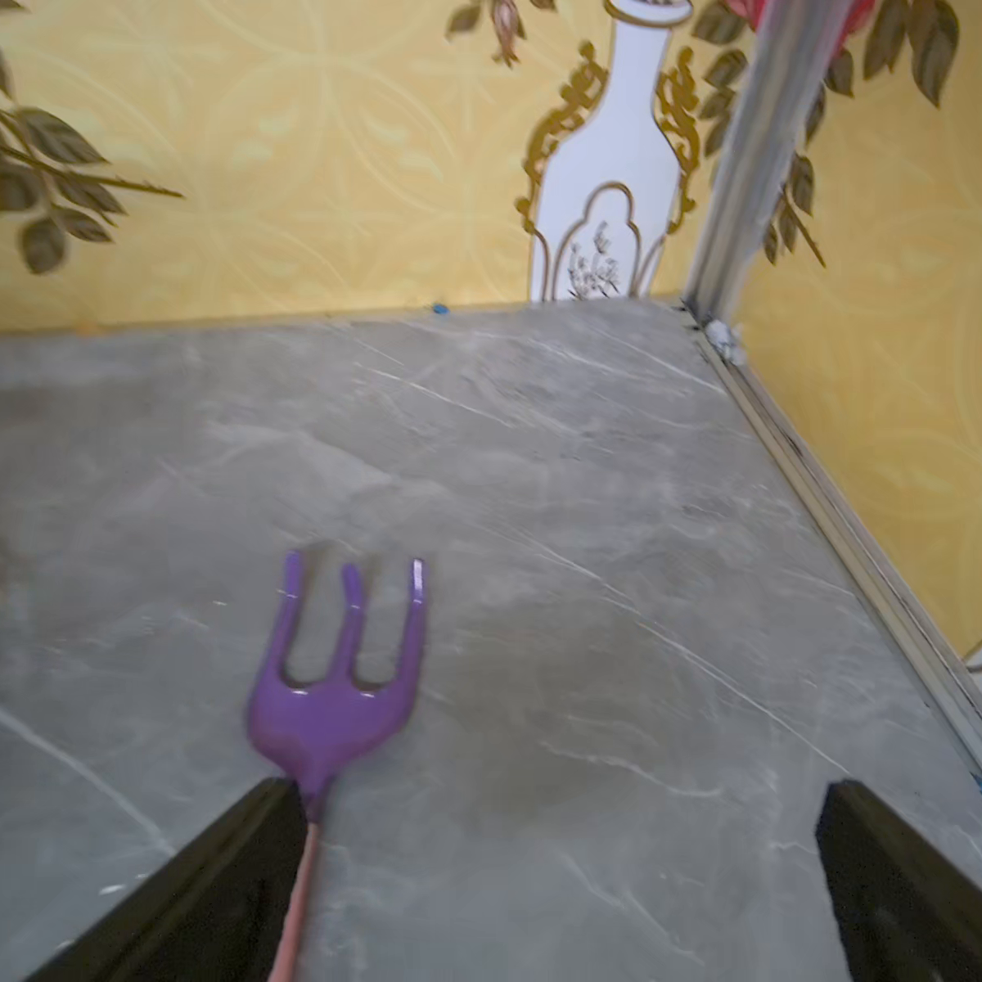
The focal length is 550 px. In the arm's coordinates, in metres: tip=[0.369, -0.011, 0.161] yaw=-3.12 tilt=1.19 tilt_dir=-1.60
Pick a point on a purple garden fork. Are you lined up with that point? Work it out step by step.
Purple garden fork: at (324, 724)
Going straight down, the gripper lands at: (504, 926)
Offset right in the picture ~ -0.085 m
Offset up in the picture ~ 0.066 m
Picture right, in the arm's axes = (cos(yaw), sin(yaw)) = (cos(-3.12), sin(-3.12)) = (-1.000, -0.022)
Picture up, in the arm's axes = (-sin(yaw), cos(yaw)) = (0.022, -1.000)
Move = offset right * picture right + offset up * picture up = -0.085 * (-1.000, -0.022) + 0.066 * (0.022, -1.000) = (0.086, -0.064) m
New position = tip + move = (0.369, -0.011) + (0.086, -0.064) = (0.455, -0.075) m
Length of the move = sqrt(0.086**2 + (-0.064)**2) = 0.107 m
Lined up (within 0.02 m)? 0.107 >= 0.02, so no
